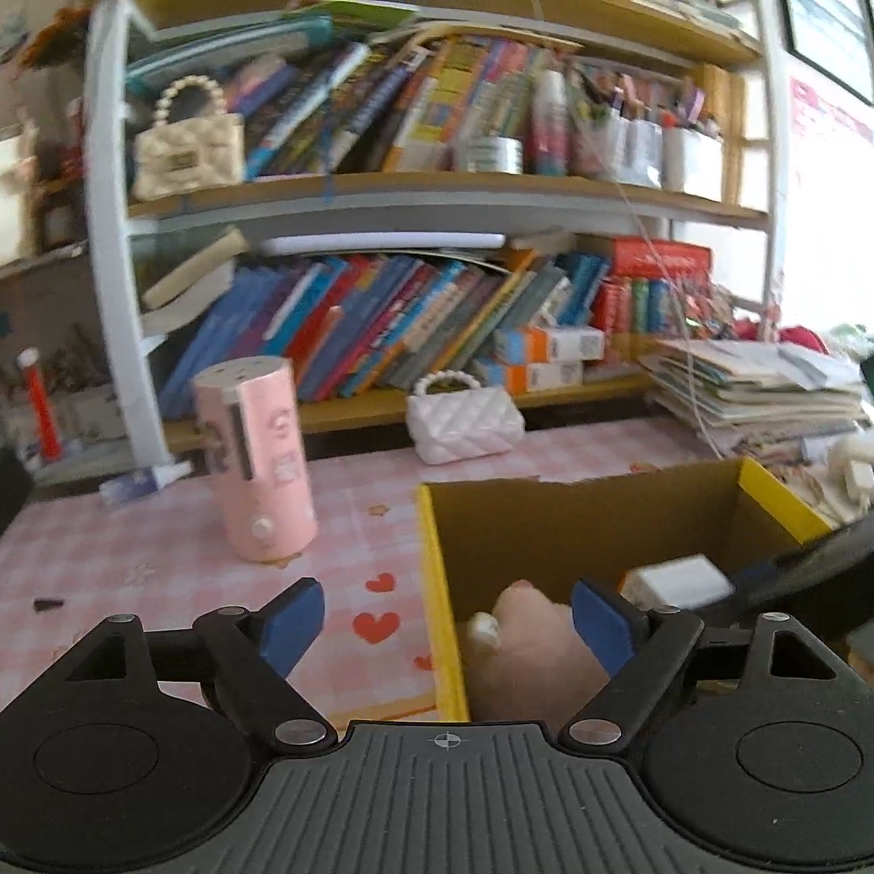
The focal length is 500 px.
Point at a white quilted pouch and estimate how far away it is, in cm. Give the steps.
Pixel: (453, 426)
Edge pixels: (407, 423), (514, 404)
Size in pixels = √((514 - 407)² + (423 - 404)²) = 109 px
Actual size ≈ 12.7 cm
Depth = focal length × actual size / size in pixels = 500 × 12.7 / 109 = 58.3 cm
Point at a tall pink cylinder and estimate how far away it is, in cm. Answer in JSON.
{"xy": [247, 414], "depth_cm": 34.6}
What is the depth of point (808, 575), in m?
0.13
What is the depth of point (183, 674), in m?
0.08
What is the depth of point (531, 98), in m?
0.53
